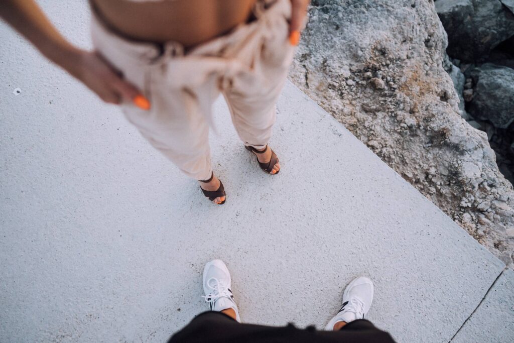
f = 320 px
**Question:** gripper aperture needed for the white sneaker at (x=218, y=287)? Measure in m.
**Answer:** 0.12 meters wide.

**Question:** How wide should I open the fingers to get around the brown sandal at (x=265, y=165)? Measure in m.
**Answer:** Probably around 0.08 meters.

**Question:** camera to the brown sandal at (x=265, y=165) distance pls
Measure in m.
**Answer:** 1.31 meters, roughly.

